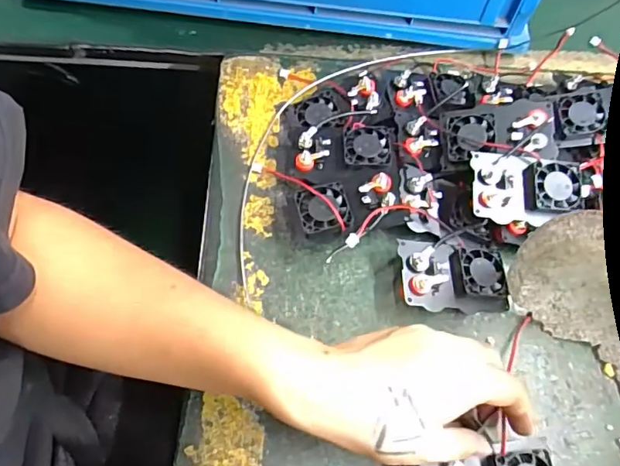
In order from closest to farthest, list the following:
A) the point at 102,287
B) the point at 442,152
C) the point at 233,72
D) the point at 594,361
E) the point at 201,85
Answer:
the point at 102,287
the point at 594,361
the point at 442,152
the point at 233,72
the point at 201,85

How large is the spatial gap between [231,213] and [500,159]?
0.226m

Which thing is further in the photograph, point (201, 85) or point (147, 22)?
point (201, 85)

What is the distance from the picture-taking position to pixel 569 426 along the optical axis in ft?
1.231

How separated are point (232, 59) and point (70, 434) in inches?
14.33

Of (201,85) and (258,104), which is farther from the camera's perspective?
(201,85)

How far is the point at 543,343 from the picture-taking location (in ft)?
1.320

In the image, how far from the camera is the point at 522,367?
15.51 inches

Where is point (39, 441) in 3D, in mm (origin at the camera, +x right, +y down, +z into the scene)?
(-185, 142, 348)

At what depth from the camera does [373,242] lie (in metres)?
0.435

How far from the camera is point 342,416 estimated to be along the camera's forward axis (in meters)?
0.276

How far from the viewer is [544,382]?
1.277 feet

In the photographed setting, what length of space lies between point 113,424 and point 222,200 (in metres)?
0.197

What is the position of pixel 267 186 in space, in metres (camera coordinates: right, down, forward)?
(-0.038, -0.041, 0.452)

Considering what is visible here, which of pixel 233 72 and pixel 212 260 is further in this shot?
pixel 233 72

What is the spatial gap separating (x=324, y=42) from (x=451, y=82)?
0.140 metres

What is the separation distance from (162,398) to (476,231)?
0.293 m

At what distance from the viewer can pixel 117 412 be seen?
1.309 feet

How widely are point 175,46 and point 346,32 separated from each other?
6.97 inches

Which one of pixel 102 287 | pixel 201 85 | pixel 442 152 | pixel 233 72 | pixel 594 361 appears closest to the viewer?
pixel 102 287

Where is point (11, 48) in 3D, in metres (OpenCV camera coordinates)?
(-0.304, -0.187, 0.519)

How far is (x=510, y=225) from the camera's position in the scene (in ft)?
1.370

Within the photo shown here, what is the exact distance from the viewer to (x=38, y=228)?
0.952 feet
